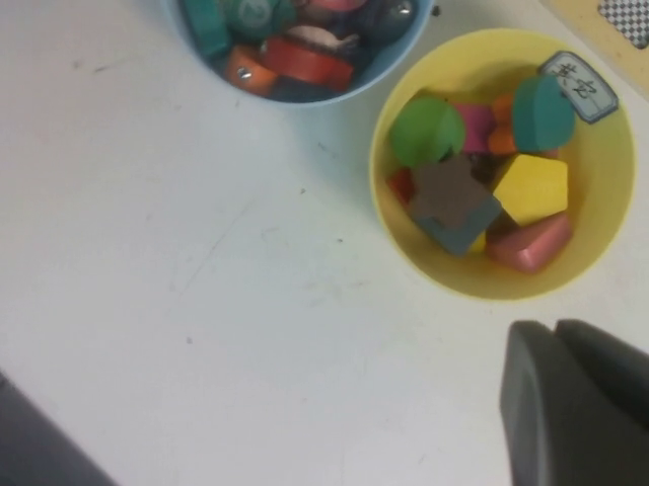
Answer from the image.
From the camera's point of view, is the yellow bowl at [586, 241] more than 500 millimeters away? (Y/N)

N

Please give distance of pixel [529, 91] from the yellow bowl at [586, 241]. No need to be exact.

76 millimeters

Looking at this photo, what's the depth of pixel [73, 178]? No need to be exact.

311 millimeters

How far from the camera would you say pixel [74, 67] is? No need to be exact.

311 millimeters

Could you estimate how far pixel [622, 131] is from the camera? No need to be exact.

287 millimeters

